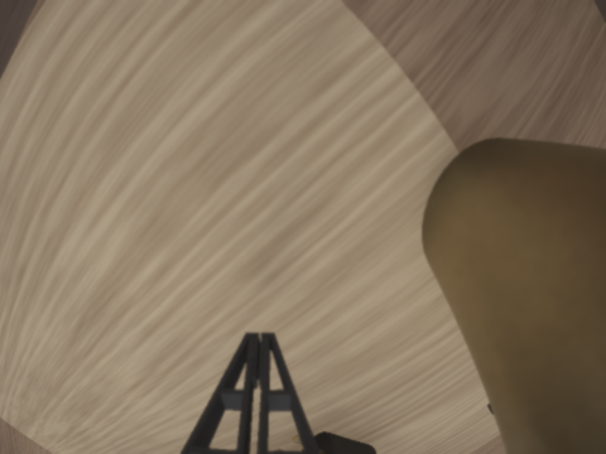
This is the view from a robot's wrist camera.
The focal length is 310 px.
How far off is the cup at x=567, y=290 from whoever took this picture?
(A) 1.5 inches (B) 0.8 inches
(A) 1.5 inches
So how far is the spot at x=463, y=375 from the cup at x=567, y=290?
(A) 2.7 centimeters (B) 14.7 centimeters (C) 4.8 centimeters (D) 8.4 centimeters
(B) 14.7 centimeters
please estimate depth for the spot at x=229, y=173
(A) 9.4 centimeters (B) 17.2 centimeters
(A) 9.4 centimeters
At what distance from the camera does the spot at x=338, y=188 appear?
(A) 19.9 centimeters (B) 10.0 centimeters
(B) 10.0 centimeters
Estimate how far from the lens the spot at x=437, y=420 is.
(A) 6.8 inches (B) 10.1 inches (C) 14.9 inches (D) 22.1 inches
(A) 6.8 inches
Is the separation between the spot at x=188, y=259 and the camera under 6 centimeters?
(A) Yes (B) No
(B) No
